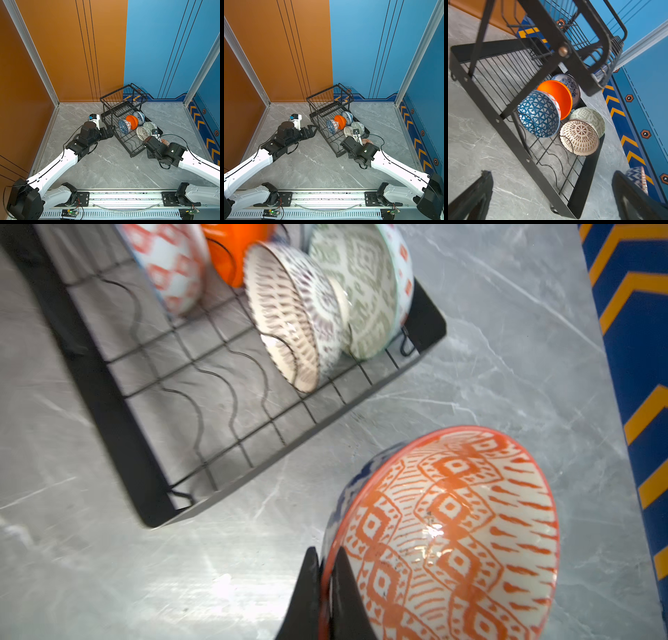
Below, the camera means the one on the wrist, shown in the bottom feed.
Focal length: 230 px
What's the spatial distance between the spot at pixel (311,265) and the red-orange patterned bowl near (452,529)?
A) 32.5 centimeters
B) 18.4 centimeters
B
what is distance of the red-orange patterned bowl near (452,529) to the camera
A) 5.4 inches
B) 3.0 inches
A
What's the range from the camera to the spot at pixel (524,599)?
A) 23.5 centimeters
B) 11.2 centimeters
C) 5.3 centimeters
B
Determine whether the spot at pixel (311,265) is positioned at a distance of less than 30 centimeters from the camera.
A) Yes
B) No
A
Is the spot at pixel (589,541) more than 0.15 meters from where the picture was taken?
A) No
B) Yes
B
